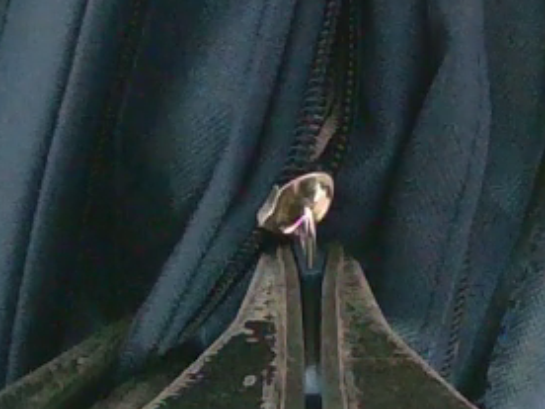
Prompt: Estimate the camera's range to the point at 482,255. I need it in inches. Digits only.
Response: 5.9

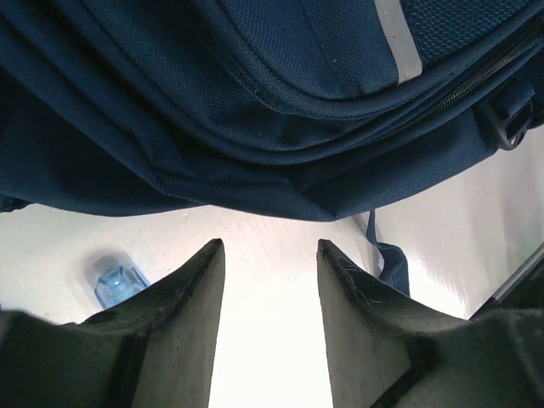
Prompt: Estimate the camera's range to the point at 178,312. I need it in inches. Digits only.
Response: 3.0

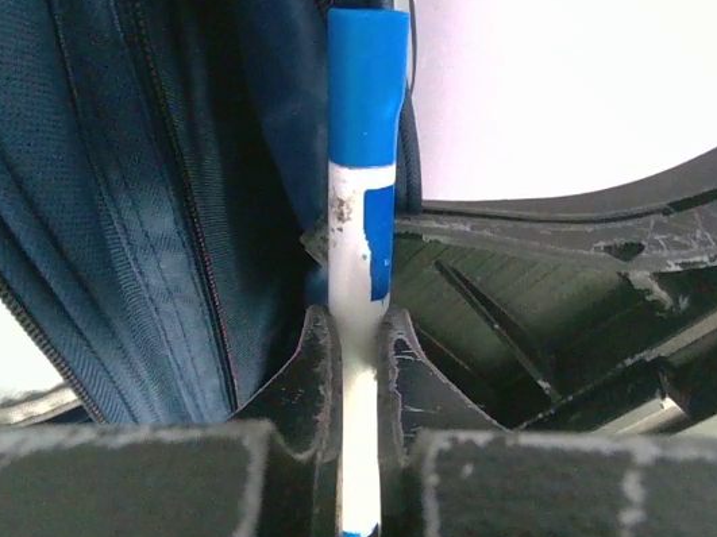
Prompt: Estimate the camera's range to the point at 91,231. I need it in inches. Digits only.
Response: 5.6

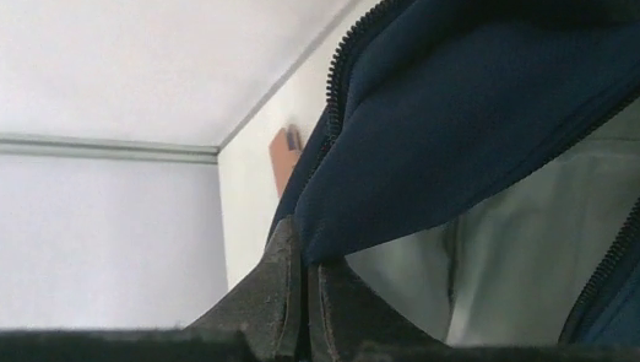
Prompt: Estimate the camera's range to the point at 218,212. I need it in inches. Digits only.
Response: 42.5

